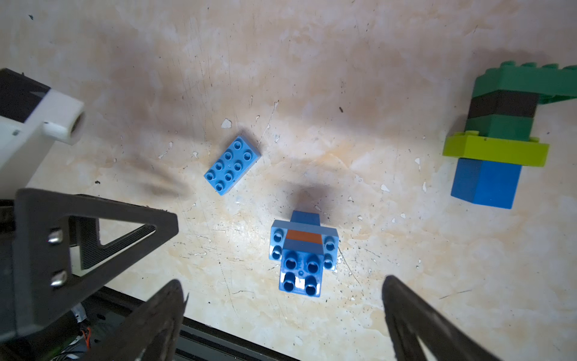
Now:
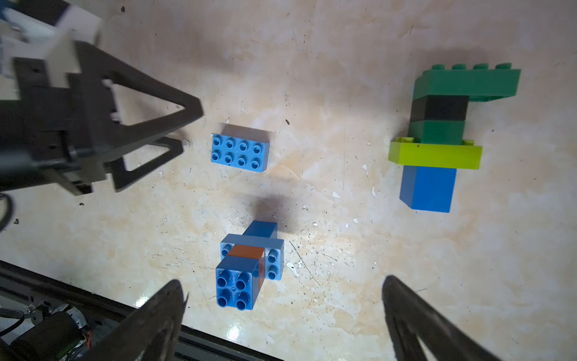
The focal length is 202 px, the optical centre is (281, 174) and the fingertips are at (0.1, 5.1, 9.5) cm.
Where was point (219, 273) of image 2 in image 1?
[286, 255]
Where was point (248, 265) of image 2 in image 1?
[315, 249]
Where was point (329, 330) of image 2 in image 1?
[364, 331]
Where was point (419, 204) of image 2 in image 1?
[482, 199]
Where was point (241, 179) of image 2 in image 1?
[284, 165]
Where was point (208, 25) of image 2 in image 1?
[266, 3]
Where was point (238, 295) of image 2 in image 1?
[306, 279]
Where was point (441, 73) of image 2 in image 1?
[513, 69]
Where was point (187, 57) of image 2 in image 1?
[240, 35]
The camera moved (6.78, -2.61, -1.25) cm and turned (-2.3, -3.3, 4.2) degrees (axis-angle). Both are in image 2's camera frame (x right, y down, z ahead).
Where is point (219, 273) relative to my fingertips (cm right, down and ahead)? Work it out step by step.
Match in image 1: (286, 255)
Lens distortion: small
With the camera's turn undone = (286, 255) rotated by (2.3, 3.3, -4.2) degrees = (303, 245)
Shift in x = 303 - 219 = 84 px
Pixels from centre = 303 - 281 = 22 px
Depth = (focal length · move right - pixels from centre · move ahead) / shift = (202 · 6.78 - 22 · (-1.25)) / 84 = (1369.56 - (-27.5)) / 84 = 1397.06 / 84 = 16.6 cm
Right of the camera ≈ -5.1 cm
Down from the camera ≈ 7.7 cm
Offset = (right, down, depth) - fingertips = (-5.1, 7.7, 16.6) - (0.1, 5.1, 9.5) = (-5.2, 2.6, 7.1) cm
Between the fingers? no
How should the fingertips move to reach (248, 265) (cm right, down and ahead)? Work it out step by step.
Match in image 1: (315, 249)
Lens distortion: small
With the camera's turn undone = (315, 249) rotated by (2.3, 3.3, -4.2) degrees = (332, 238)
Shift in x = 332 - 248 = 84 px
Pixels from centre = 332 - 281 = 51 px
Depth = (focal length · move right - pixels from centre · move ahead) / shift = (202 · 6.78 - 51 · (-1.25)) / 84 = (1369.56 - (-63.75)) / 84 = 1433.31 / 84 = 17.1 cm
Right of the camera ≈ -2.8 cm
Down from the camera ≈ 7.2 cm
Offset = (right, down, depth) - fingertips = (-2.8, 7.2, 17.1) - (0.1, 5.1, 9.5) = (-2.9, 2.1, 7.6) cm
Between the fingers? no
